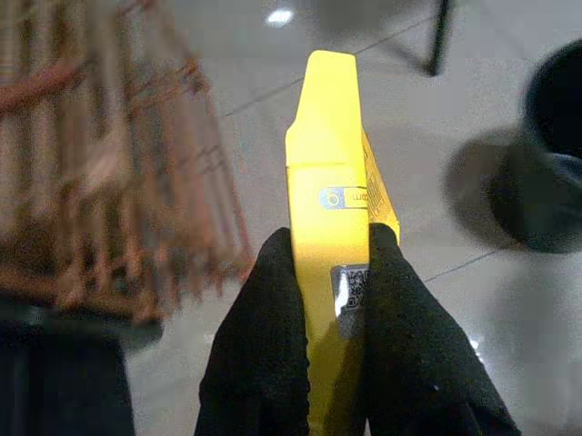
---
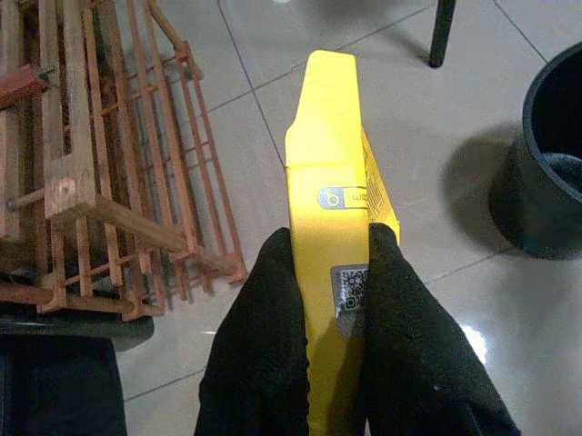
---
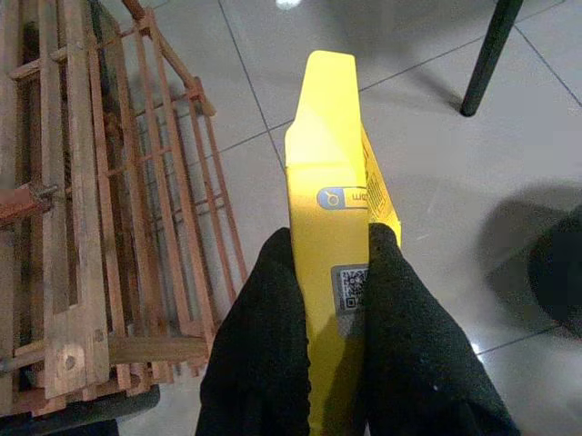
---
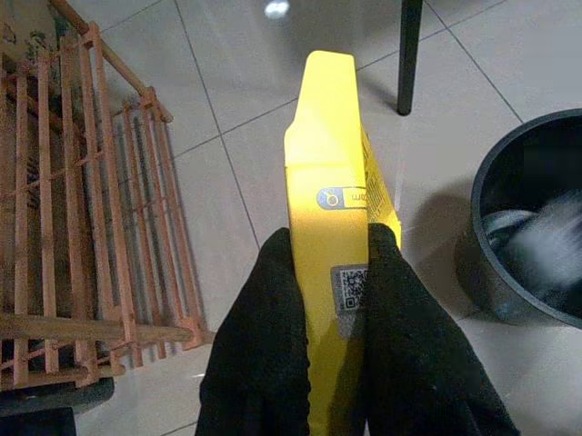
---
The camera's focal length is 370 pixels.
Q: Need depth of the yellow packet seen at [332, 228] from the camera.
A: 8.0 centimeters
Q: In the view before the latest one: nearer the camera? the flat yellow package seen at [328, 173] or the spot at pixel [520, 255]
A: the flat yellow package seen at [328, 173]
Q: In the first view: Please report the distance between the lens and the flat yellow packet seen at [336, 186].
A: 8.5 centimeters
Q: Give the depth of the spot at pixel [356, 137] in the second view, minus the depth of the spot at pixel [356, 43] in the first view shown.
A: -82.0 centimeters
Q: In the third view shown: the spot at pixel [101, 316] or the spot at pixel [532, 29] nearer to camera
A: the spot at pixel [101, 316]
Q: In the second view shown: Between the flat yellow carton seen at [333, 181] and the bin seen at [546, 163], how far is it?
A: 45.4 centimeters
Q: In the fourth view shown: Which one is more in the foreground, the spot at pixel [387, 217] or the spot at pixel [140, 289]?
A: the spot at pixel [387, 217]
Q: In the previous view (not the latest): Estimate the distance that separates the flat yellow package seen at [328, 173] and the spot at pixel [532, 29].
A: 92.8 centimeters
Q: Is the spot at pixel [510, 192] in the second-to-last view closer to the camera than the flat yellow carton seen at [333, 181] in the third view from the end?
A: no
